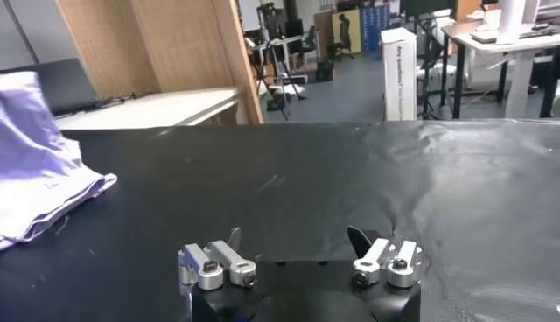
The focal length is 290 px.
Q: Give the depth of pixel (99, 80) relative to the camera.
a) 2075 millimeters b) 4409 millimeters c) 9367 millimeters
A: a)
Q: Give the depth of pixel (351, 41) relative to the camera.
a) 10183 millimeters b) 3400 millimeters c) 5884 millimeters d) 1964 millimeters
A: c)
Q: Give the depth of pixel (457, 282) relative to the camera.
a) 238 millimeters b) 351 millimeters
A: a)
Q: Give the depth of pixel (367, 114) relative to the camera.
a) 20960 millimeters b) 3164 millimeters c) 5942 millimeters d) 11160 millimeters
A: b)
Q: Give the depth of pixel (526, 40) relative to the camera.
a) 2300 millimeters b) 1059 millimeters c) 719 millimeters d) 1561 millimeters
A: b)
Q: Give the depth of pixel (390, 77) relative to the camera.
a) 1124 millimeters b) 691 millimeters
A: a)
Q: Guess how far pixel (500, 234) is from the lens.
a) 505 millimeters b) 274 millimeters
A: b)
